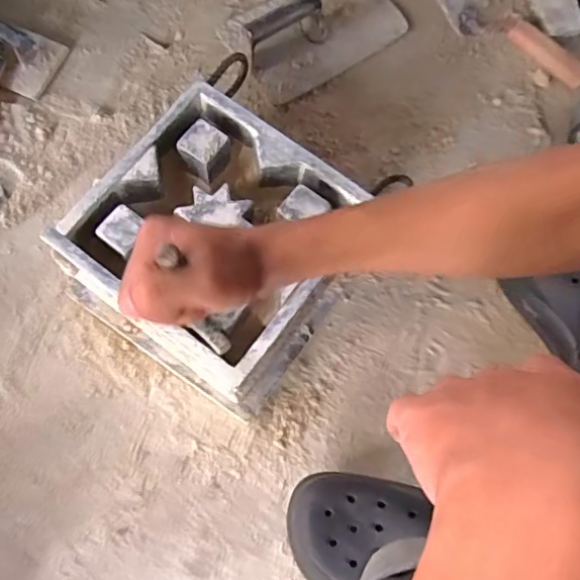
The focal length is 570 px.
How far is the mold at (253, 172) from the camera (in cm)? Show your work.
Edges: (90, 187), (311, 339)
Actual span: about 28.0 cm
Span in pixels = sqrt((311 - 90)^2 + (339 - 187)^2) = 268 px
Distance = focal length * actual span / span in pixels = 570 * 28.0 / 268 = 59.6 cm
